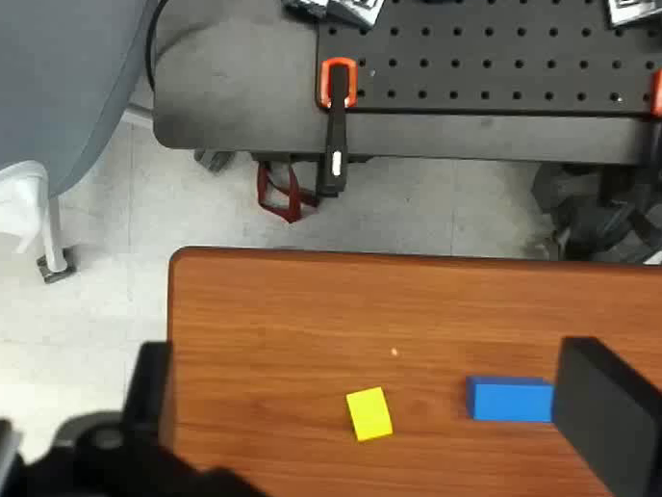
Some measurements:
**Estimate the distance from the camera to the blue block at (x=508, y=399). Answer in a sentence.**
It's about 22.8 inches away.

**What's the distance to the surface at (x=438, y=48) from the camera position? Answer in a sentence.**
It's roughly 23.7 inches from the lens.

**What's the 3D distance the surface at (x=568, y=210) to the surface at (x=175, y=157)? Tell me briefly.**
Straight line: 28.2 inches.

